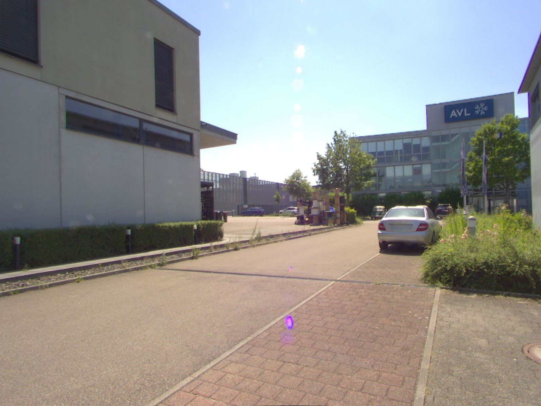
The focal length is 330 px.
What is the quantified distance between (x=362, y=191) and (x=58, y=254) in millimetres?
43035

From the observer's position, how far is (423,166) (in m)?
44.4

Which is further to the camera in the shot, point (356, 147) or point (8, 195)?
point (356, 147)

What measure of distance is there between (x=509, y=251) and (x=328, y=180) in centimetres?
3497

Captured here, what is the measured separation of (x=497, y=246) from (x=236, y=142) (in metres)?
14.0

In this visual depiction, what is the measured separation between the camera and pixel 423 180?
44351 millimetres

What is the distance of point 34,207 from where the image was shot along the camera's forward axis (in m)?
9.48

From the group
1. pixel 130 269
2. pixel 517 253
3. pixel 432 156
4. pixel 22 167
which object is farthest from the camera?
pixel 432 156

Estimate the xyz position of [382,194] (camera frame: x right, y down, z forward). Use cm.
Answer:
(1604, -119, 4654)

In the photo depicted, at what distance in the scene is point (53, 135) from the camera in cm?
995

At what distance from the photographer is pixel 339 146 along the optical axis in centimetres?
4074

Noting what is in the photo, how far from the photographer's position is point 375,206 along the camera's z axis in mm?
42896

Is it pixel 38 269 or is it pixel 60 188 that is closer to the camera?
pixel 38 269

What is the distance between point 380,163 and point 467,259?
149 ft

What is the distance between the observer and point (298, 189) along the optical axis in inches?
1915

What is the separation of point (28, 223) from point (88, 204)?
1715 millimetres

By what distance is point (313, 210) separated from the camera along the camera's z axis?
27246 mm

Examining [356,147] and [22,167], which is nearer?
[22,167]

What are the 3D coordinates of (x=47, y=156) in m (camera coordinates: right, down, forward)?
(-6.28, -1.26, 9.81)

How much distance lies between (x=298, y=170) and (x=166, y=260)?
41.2 metres

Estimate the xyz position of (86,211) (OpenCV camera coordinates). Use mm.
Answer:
(-5690, 263, 10663)

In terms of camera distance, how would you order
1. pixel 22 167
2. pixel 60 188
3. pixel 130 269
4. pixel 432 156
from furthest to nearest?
pixel 432 156
pixel 60 188
pixel 22 167
pixel 130 269

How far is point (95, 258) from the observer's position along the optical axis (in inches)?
371
